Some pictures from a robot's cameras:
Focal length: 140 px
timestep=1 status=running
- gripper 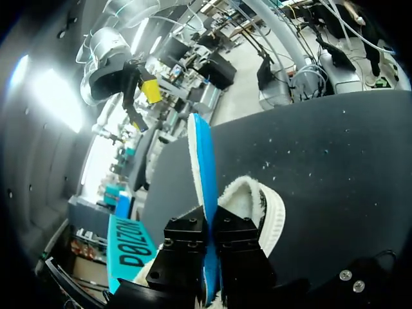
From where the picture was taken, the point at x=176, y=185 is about 14.8 in away.
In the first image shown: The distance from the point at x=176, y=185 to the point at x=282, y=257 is 12.7 in.
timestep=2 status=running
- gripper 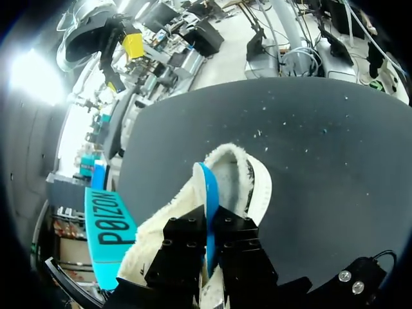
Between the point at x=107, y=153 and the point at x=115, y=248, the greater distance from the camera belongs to the point at x=107, y=153.
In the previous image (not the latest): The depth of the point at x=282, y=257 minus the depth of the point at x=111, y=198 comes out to -49.2 in.
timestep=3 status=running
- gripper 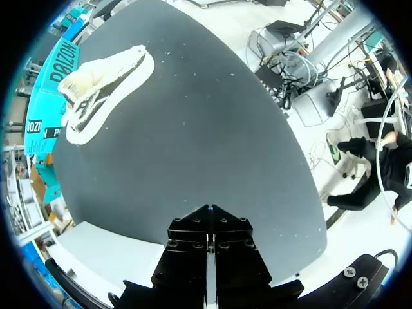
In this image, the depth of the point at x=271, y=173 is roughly 8.1 in.
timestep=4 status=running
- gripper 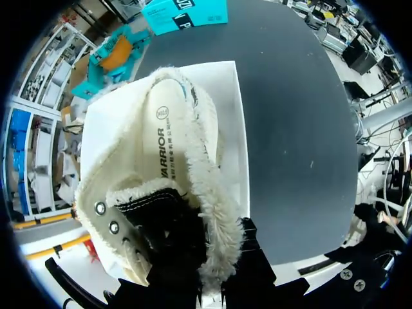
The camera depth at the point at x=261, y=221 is 10.0 in.
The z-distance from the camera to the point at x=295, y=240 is 9.4 in.
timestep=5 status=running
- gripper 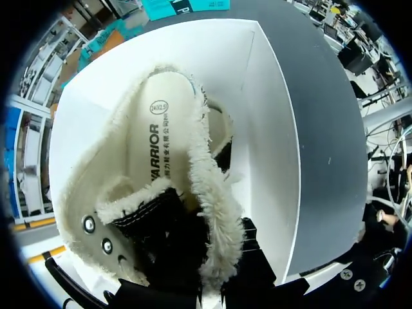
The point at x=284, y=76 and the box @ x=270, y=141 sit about 8.1 in from each other.
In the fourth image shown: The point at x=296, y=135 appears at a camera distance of 10.0 in.
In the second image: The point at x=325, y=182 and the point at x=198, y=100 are 10.3 in apart.
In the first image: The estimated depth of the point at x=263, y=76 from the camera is 29.9 in.
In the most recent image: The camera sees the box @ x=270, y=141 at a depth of 4.5 in.
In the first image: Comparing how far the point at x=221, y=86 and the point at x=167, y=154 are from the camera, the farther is the point at x=221, y=86.
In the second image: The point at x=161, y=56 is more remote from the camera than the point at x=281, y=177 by 53.1 in.
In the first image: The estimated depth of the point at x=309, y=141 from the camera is 5.6 in.
